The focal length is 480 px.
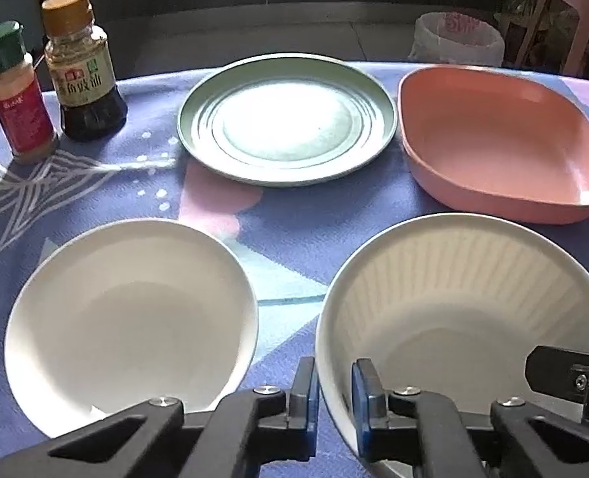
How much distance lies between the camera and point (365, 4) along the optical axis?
4.950 ft

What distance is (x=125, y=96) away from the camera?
1.140ft

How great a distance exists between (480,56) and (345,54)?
47.0 cm

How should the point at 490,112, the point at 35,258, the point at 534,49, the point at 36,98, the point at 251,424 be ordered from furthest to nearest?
the point at 534,49
the point at 490,112
the point at 36,98
the point at 35,258
the point at 251,424

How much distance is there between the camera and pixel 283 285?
0.760ft

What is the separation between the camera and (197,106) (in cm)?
32.1

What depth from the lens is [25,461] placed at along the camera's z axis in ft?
0.215

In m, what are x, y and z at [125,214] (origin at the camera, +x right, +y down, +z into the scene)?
(-0.098, -0.015, 0.264)

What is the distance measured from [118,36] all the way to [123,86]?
0.955m

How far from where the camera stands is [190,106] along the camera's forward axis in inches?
12.55

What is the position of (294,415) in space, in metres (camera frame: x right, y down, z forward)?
(0.000, 0.041, 0.105)

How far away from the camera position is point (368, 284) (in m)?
0.172

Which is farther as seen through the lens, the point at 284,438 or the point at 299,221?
the point at 299,221

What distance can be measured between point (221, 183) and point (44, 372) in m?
0.150

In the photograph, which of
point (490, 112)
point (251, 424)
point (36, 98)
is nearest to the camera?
point (251, 424)

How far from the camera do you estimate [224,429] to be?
8.7 cm

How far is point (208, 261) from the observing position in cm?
19.7

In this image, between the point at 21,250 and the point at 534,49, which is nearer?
the point at 21,250

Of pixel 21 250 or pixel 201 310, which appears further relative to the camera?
pixel 21 250

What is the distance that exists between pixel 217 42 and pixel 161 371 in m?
1.474

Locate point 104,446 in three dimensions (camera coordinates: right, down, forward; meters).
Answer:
(-0.037, 0.039, 0.080)

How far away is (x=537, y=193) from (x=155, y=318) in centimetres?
23.5

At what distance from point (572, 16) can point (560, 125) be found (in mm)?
976
